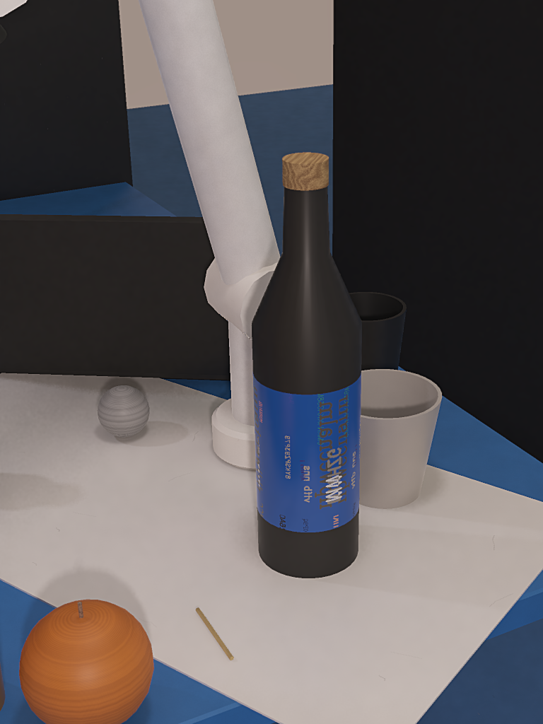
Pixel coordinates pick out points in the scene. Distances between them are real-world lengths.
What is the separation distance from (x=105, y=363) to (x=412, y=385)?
347 mm

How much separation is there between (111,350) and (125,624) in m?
0.47

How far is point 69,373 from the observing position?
110.1 cm

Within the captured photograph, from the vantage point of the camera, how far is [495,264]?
2.06 m

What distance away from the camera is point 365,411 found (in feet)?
2.95

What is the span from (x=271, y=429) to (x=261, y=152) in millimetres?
4007

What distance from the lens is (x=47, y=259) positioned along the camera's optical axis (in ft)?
3.23

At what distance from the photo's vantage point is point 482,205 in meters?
2.06

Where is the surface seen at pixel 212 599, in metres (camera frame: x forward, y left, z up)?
(0.762, 0.042, -0.169)

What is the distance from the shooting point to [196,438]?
0.97m

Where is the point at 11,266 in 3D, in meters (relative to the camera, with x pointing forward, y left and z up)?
(0.996, 0.241, 0.088)

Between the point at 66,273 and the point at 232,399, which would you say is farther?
the point at 66,273

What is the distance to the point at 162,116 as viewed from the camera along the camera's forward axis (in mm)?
5333

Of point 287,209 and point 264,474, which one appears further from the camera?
point 264,474

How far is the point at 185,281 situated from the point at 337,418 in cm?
30.7

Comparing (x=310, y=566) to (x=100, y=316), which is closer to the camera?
(x=310, y=566)

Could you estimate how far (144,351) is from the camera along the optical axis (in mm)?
1066
